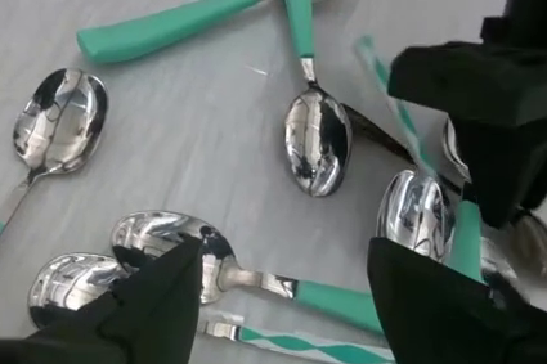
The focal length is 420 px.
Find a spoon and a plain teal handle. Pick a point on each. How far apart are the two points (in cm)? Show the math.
Spoon: pixel (59, 121), depth ≈ 18.4 cm
Plain teal handle: pixel (126, 40), depth ≈ 21.3 cm
Difference across the image ≈ 5.1 cm
Depth difference = 21.3 − 18.4 = 2.9 cm
Straight-line distance = √(difference across the image² + depth difference²) = √(5.1² + 2.9²) = 5.9 cm
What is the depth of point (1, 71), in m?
0.21
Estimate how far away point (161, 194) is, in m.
0.20
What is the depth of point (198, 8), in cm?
23.3
